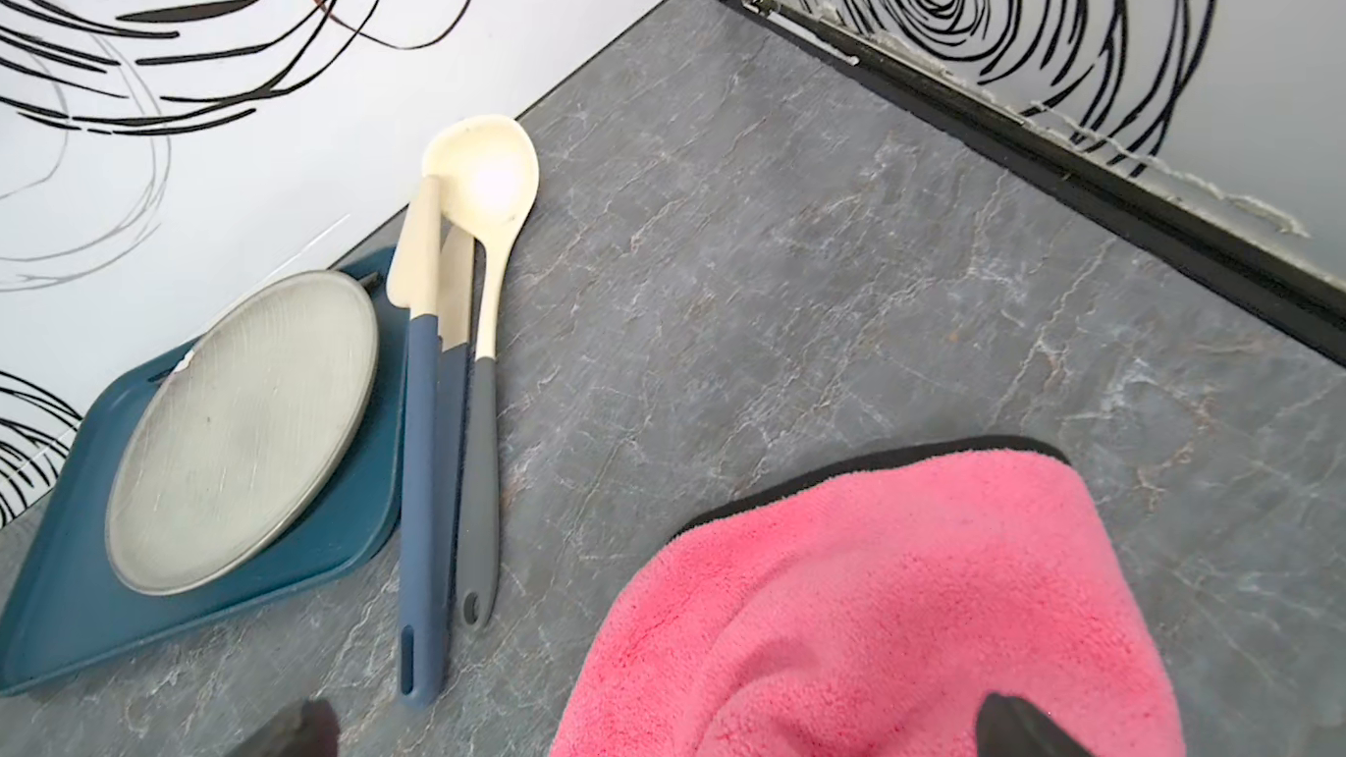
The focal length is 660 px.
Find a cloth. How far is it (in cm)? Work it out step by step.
Pixel: (858, 636)
Edge pixels: (573, 692), (1173, 692)
Apparent size = 1173 - 573 = 600 px
Physical size ≈ 17.8 cm
Depth = focal length · physical size / apparent size = 660 · 17.8 / 600 = 19.6 cm
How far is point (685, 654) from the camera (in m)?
0.231
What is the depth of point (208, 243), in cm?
49.4
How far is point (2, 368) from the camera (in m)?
0.482
